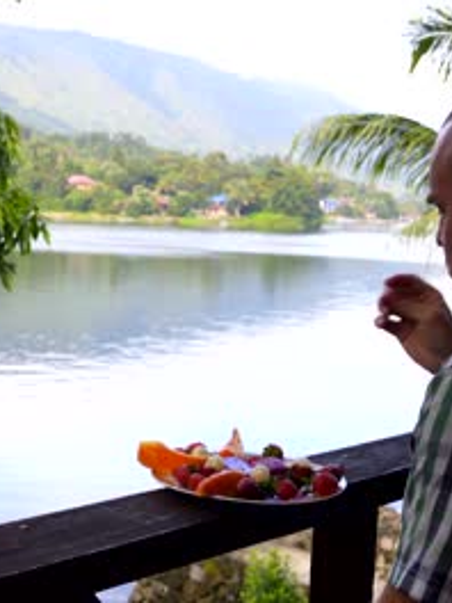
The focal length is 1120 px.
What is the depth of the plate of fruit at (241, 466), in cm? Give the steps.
Edges: (136, 453), (346, 479)
Physical size ~ 22.9 cm
Apparent size = sqrt((346 - 136)**2 + (479 - 453)**2) = 212 px
Distance = focal length * physical size / apparent size = 1120 * 22.9 / 212 = 121.0 cm
